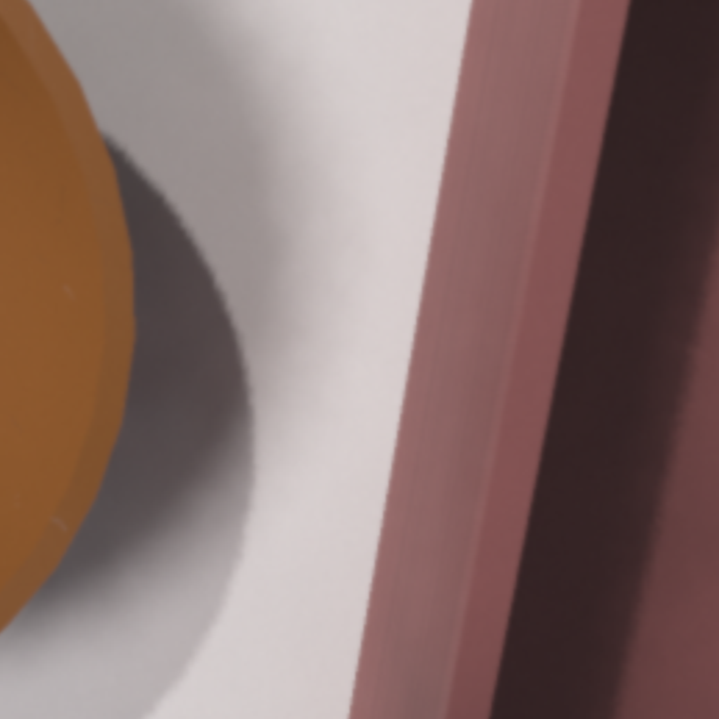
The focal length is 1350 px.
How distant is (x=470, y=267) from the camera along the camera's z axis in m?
0.142

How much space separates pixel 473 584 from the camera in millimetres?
128

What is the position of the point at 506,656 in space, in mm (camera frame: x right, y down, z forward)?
(18, 37, 174)

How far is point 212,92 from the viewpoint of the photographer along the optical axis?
155 millimetres

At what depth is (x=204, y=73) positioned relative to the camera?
6.06 inches

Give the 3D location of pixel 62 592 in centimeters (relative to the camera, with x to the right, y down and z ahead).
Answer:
(-3.7, 2.9, 16.7)

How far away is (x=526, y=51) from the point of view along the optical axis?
13.1cm

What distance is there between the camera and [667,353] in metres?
0.167

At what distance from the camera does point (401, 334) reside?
0.541 ft

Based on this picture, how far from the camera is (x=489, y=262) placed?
135mm

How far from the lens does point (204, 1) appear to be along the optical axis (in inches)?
5.98
